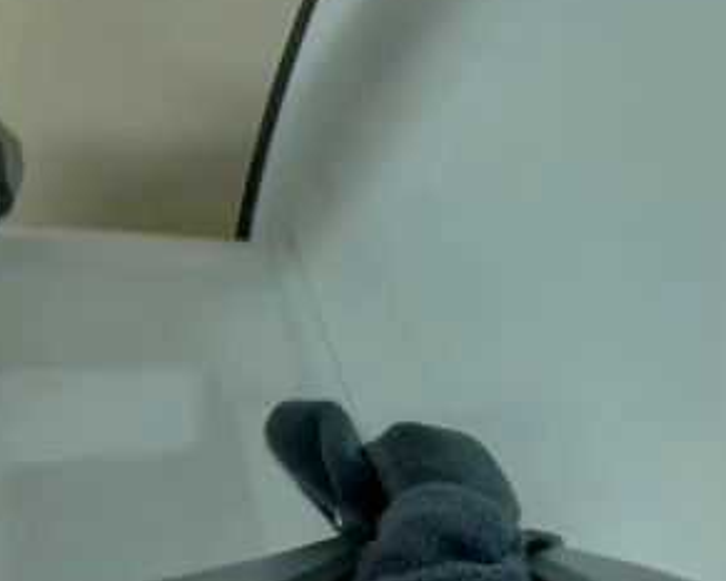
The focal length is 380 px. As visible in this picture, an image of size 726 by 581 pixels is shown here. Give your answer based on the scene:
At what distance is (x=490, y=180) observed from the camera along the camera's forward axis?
0.271 m

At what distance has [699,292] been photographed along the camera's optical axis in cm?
13.4

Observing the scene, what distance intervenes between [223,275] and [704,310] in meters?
0.549

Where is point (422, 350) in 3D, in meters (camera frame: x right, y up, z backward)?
(0.051, -0.052, -0.322)

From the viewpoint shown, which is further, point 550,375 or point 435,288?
point 435,288

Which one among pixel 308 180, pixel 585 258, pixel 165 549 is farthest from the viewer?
pixel 308 180

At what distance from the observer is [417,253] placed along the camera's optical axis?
0.342 metres

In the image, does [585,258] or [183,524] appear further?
[183,524]

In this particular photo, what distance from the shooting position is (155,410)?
390mm

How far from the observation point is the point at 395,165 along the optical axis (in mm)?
387

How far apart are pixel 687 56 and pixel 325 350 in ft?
1.481

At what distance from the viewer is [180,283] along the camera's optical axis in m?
0.511

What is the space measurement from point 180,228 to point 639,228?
865mm

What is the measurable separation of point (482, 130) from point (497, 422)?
8.89 inches

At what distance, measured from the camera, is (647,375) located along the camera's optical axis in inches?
5.98

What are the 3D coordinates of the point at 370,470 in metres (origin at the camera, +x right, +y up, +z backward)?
(0.001, -0.048, -0.096)

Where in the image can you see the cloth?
(422, 567)

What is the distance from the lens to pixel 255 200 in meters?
0.795
